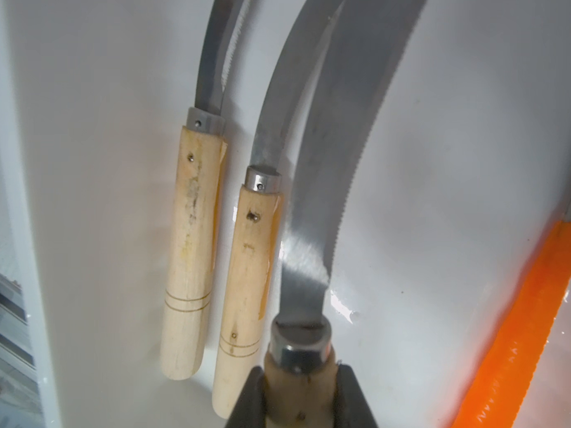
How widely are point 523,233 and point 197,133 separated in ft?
0.528

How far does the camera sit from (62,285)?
95 mm

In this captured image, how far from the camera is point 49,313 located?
93 mm

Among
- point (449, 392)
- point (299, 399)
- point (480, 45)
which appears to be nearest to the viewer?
point (299, 399)

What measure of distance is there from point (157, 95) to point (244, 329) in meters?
0.113

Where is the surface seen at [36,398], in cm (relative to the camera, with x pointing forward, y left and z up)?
(19.0, 17.9, -12.3)

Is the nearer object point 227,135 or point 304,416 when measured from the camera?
point 304,416

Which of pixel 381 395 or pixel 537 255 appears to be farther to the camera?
pixel 381 395

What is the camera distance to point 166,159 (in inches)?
5.21

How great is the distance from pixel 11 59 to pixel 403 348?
0.198 m

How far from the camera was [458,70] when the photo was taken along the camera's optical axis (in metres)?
0.122

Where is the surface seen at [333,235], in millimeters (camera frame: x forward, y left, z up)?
(68, -12, -5)

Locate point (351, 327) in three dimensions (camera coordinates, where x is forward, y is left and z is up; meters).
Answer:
(0.158, -0.037, -0.060)

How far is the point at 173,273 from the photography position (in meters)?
0.137

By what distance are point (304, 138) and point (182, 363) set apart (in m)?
0.143

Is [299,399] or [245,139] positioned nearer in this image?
[299,399]

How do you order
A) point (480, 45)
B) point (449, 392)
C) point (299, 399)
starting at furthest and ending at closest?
1. point (449, 392)
2. point (480, 45)
3. point (299, 399)

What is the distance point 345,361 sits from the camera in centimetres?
16.5

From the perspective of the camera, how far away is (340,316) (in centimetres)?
15.7

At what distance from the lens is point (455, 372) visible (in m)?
0.162

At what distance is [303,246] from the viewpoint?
2.71 inches

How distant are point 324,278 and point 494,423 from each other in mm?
160

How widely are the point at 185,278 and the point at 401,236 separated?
0.111 m
